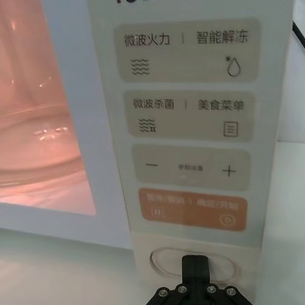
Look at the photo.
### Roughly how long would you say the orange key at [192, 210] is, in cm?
6

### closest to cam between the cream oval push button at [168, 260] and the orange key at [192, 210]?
orange key

